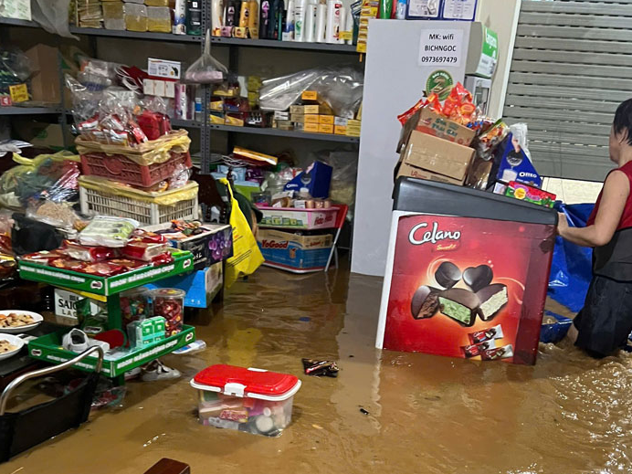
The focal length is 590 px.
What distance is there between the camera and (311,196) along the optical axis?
4.55 m

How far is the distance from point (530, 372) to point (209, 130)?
3.05m

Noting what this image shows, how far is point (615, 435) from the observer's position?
2.48 m

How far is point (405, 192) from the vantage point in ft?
9.74

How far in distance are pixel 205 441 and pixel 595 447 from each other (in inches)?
61.0

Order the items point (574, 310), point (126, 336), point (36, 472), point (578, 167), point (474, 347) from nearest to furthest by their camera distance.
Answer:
1. point (36, 472)
2. point (126, 336)
3. point (474, 347)
4. point (574, 310)
5. point (578, 167)

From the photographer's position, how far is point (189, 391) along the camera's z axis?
8.66 ft

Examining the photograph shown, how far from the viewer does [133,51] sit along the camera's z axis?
5.38m

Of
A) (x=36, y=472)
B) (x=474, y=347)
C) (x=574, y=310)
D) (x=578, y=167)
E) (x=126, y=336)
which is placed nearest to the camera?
(x=36, y=472)

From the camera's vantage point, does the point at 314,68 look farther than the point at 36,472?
Yes

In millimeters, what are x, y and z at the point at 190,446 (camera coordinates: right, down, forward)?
(-470, 782, 2233)

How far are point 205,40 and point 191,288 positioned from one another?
2208 millimetres

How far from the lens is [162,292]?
2.64 meters

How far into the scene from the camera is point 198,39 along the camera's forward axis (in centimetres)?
458

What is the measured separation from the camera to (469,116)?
308 cm

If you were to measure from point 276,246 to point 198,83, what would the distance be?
138cm

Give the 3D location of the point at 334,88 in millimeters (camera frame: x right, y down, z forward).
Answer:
(145, -1148, 4571)

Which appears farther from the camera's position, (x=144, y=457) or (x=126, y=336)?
(x=126, y=336)

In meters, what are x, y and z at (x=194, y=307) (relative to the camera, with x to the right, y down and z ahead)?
(-0.67, 0.39, 3.32)

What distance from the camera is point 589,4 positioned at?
446cm

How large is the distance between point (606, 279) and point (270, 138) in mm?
3088

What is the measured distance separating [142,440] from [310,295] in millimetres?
1843

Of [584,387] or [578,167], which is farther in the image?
[578,167]
